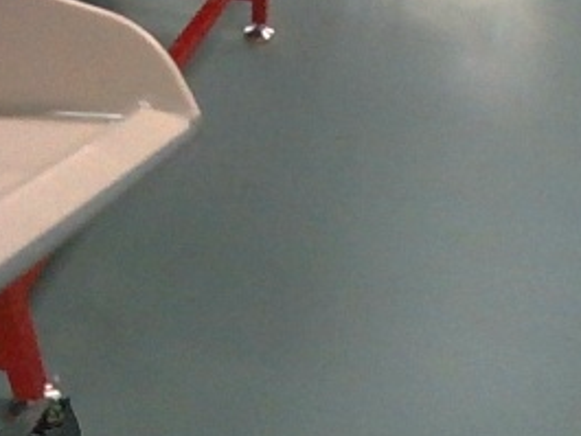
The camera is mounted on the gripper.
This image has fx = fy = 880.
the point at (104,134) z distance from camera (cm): 27.7
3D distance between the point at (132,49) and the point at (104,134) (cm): 3.5
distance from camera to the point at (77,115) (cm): 30.0
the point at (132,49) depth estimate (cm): 29.4
